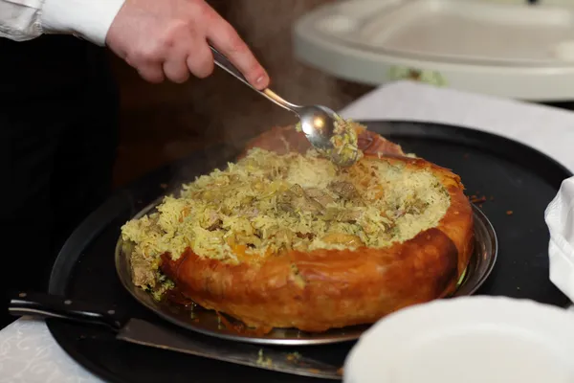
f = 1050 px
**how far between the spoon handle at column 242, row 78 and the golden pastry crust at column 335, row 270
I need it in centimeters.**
I get 24.3 cm.

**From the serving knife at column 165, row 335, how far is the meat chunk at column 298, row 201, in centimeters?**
roughly 16.6 cm

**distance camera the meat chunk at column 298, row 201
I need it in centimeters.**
Roughly 88.3 cm.

